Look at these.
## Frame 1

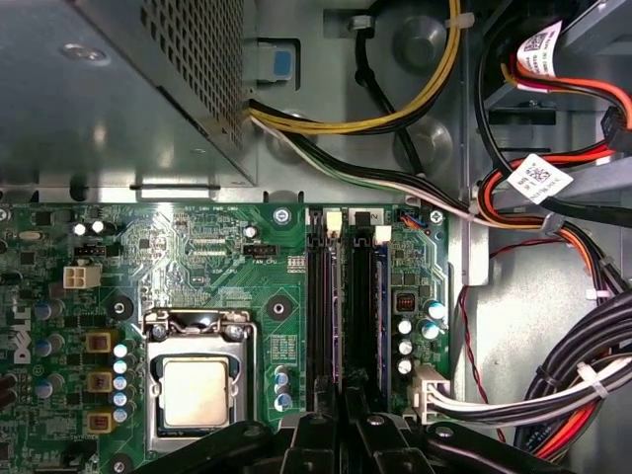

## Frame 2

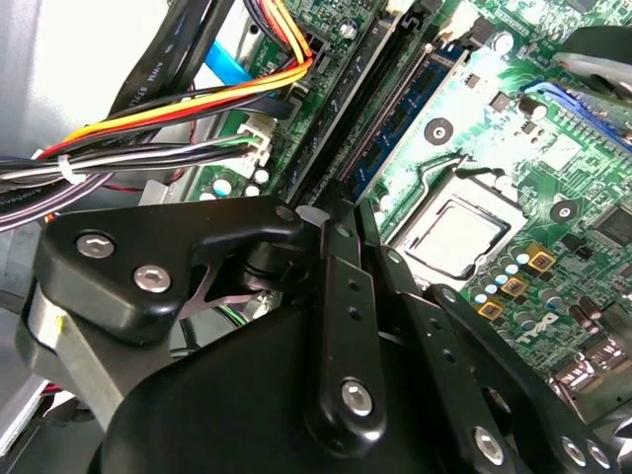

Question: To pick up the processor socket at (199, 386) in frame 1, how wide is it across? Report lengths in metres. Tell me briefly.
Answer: 0.030 meters

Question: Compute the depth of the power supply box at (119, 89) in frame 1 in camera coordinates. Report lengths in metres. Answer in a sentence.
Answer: The camera is 0.069 meters from the power supply box at (119, 89) in frame 1.

